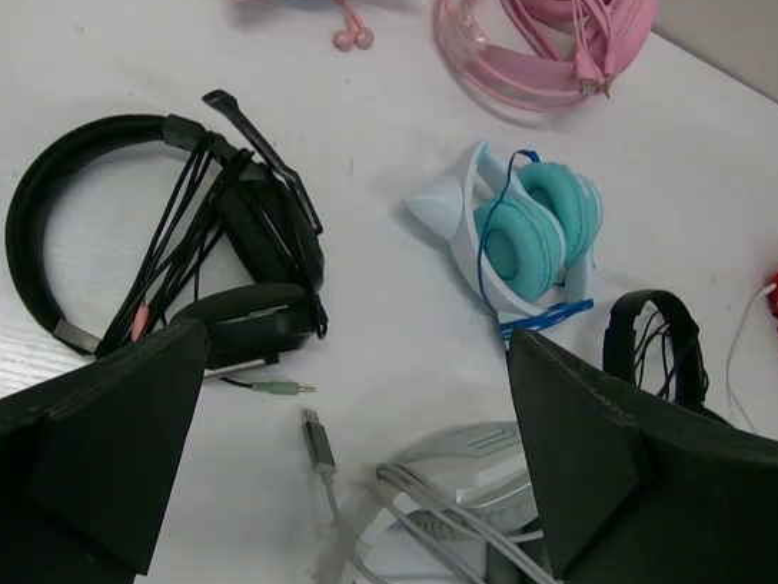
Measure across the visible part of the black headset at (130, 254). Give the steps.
Actual size ≈ 17.9 cm
Edges: (12, 283), (314, 209)
Size in the image = √((314 - 12)² + (283 - 209)²) = 311 px
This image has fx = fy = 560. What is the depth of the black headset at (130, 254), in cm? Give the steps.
Distance from the camera = focal length · actual size / size in the image = 560 · 17.9 / 311 = 32.2 cm
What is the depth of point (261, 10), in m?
0.45
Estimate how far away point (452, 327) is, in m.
0.46
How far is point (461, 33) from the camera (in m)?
0.49
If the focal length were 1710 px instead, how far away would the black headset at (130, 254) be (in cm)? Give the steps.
Distance from the camera = focal length · actual size / size in the image = 1710 · 17.9 / 311 = 98.4 cm
